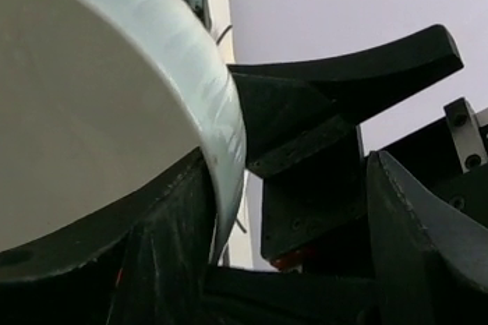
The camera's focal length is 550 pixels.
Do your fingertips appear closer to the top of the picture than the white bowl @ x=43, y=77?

No.

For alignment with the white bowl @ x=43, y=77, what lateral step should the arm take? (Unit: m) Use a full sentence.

For the fingers to line up with the white bowl, the hand should shift 0.067 metres to the left.

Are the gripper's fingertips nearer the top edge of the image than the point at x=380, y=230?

Yes.

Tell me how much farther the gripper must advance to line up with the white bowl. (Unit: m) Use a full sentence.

Ignoring sideways offset, the white bowl is ahead of the fingertips along the gripper's pointing direction by 0.015 metres.

